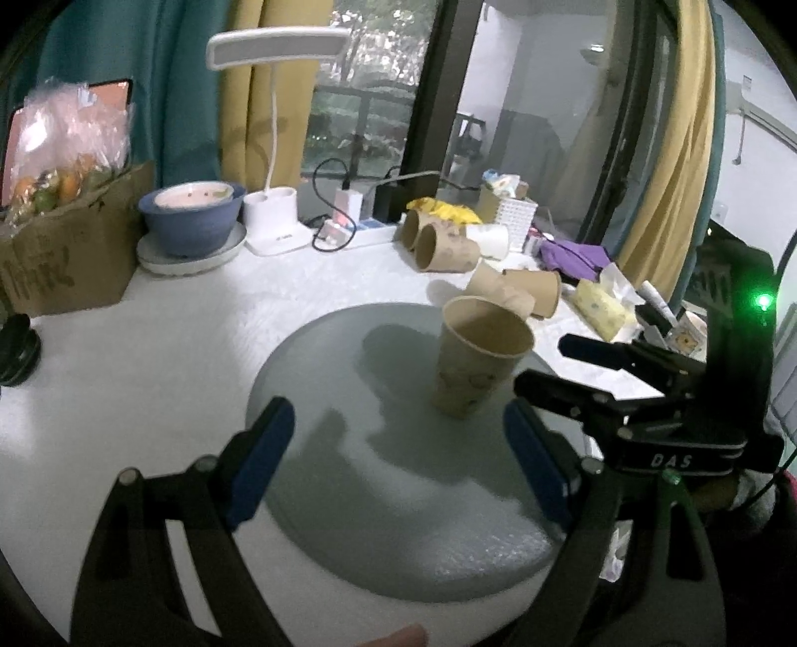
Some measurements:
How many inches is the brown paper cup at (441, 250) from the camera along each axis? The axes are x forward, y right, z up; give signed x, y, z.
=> (16.6, 2.5, 4.0)
